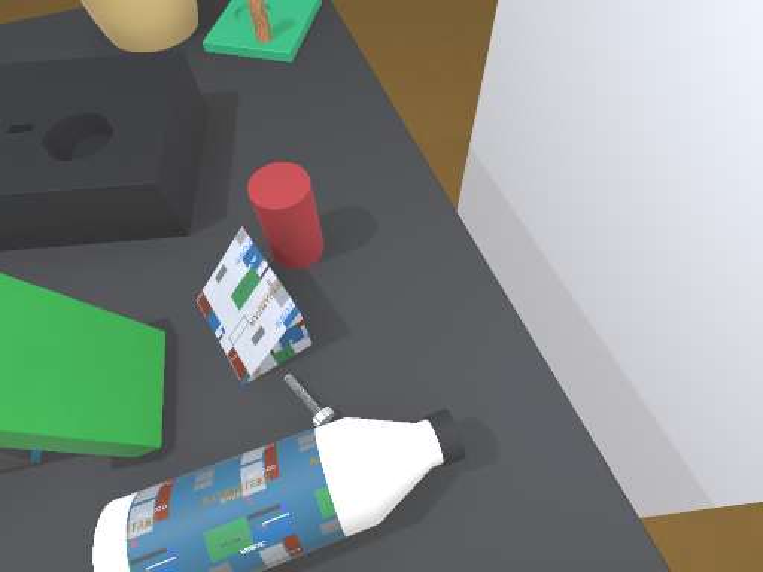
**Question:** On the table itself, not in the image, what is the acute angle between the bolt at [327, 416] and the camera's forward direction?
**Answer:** Approx. 43°

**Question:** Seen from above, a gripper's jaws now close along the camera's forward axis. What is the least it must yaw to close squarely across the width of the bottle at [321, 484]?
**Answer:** Approx. 20°

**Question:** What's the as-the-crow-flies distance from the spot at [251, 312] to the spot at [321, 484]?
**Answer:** Approx. 5.2 in

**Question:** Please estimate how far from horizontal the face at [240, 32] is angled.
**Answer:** Approx. 1°

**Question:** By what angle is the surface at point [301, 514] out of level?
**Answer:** Approx. 29°

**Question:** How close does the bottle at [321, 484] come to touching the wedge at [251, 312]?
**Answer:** Approx. 2.3 in

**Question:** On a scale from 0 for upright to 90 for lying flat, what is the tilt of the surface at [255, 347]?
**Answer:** Approx. 47°

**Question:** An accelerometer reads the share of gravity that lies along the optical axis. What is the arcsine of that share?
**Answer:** Approx. 60°

